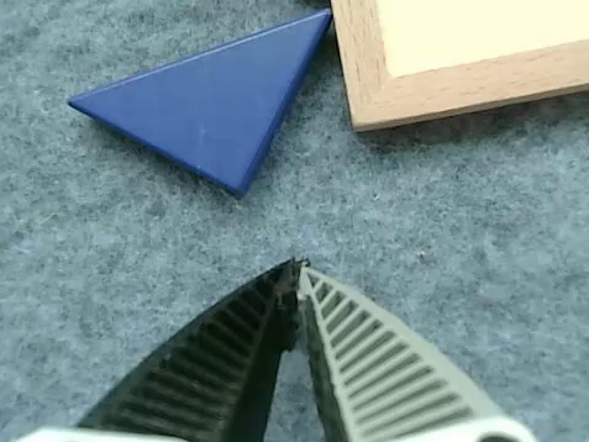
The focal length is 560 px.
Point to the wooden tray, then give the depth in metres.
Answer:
[347,21], 0.125 metres

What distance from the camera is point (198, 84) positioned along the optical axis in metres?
0.128

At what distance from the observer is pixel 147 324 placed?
140mm

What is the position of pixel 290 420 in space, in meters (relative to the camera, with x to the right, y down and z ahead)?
(-0.001, 0.047, 0.135)

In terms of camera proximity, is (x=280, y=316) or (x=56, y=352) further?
(x=56, y=352)

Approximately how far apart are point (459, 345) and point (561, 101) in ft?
0.201

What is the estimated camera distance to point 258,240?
0.447ft

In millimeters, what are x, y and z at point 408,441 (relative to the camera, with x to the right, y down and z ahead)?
(15, 29, 75)

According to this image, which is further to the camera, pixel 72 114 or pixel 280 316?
pixel 72 114

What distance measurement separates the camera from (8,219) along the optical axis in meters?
0.144

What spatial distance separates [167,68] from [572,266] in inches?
4.08

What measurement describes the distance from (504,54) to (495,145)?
2.1 cm

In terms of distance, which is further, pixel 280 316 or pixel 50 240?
pixel 50 240

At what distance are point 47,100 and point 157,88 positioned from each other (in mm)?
34

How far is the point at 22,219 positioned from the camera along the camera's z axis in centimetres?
14.4

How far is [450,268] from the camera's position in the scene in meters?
0.130

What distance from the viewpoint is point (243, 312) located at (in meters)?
0.112

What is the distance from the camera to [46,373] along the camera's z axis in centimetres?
14.3
